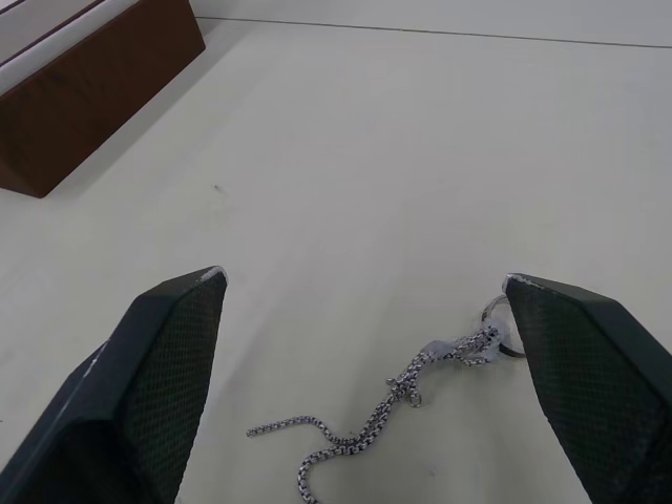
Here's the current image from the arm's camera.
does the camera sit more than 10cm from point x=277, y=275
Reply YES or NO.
YES.
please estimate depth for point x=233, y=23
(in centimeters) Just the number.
32.9
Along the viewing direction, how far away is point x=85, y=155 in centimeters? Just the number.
24.1
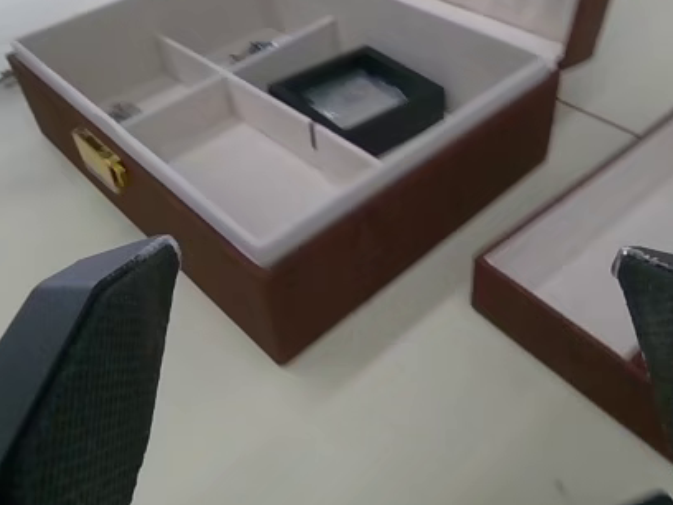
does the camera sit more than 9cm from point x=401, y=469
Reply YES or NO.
YES.
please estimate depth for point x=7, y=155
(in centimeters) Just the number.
35.6
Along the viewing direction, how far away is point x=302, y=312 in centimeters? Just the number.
23.4
